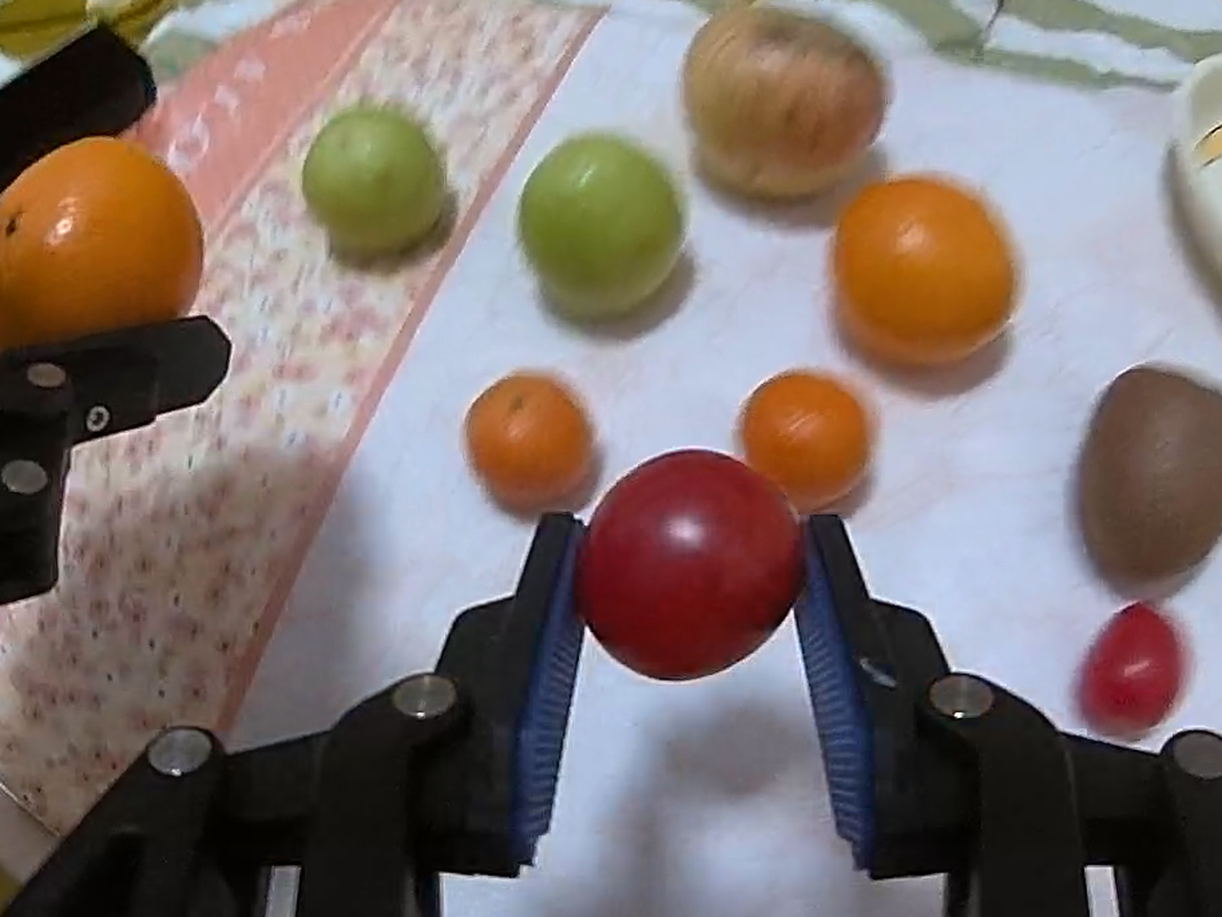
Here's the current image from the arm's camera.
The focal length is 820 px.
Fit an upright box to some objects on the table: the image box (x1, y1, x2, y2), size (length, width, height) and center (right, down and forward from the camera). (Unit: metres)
1. red cherry tomato: [1078, 603, 1186, 738]; [0.032, 0.025, 0.022]; [0.130, 0.062, 0.178] m
2. green fruit: [517, 134, 685, 318]; [0.045, 0.039, 0.048]; [-0.002, -0.064, 0.245] m

